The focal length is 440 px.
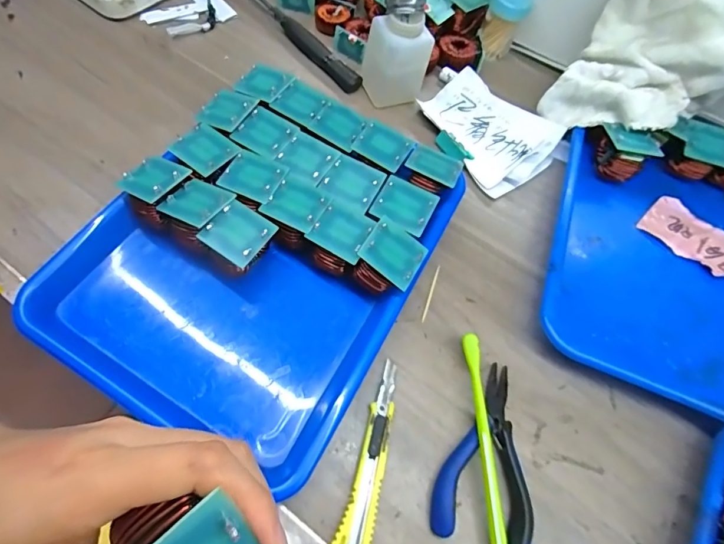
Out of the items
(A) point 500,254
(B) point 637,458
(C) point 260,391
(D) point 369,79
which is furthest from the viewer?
(D) point 369,79

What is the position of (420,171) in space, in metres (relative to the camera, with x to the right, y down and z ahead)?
(0.051, -0.091, 0.392)

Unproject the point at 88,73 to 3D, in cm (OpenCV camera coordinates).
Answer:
(-30.7, -22.2, 44.6)

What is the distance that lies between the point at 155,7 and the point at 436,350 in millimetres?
531

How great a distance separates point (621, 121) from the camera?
1.543 ft

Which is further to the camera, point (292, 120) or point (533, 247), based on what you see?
point (533, 247)

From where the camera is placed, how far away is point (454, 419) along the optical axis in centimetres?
34.8

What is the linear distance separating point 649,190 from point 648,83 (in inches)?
4.33

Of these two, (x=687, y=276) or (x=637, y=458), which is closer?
(x=637, y=458)

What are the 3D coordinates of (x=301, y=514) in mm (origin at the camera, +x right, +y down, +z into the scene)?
(-42, 160, 301)

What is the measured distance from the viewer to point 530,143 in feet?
1.517

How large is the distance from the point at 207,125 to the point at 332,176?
0.128 m

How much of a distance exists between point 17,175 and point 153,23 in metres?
0.264

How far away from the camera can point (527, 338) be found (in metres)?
0.387

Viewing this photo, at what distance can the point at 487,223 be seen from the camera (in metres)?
0.439

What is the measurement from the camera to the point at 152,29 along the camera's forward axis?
0.498m

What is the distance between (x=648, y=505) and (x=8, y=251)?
0.537 m

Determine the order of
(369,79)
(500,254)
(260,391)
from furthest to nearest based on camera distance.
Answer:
(369,79) > (500,254) > (260,391)

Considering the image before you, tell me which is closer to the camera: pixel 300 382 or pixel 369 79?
pixel 300 382

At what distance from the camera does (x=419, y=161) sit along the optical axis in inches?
15.58

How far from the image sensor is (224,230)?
0.335 meters

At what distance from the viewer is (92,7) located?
0.487 m

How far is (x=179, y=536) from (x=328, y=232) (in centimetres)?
24.4
